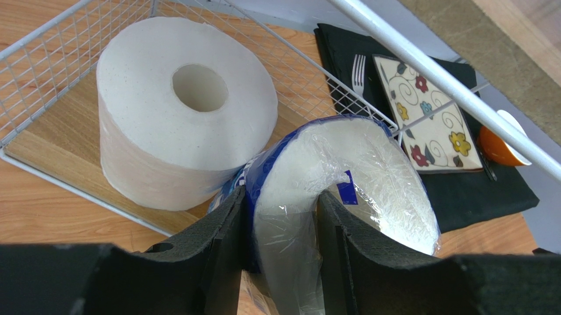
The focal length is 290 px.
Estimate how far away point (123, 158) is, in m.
0.170
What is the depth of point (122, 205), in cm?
22.4
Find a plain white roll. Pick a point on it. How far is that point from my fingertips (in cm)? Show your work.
Where the fingertips would meet: pixel (283, 196), depth ~ 14.9 cm
Plain white roll: pixel (187, 94), depth ~ 18.5 cm
Forward = object depth - fingertip depth = 18.5 - 14.9 = 3.6 cm
Right of the fingertips ~ -6.2 cm
Down from the fingertips ~ -6.2 cm
Total distance = sqrt(forward**2 + right**2 + down**2) = sqrt(3.6**2 + (-6.2)**2 + (-6.2)**2) = 9.5 cm
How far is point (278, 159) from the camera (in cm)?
12.3
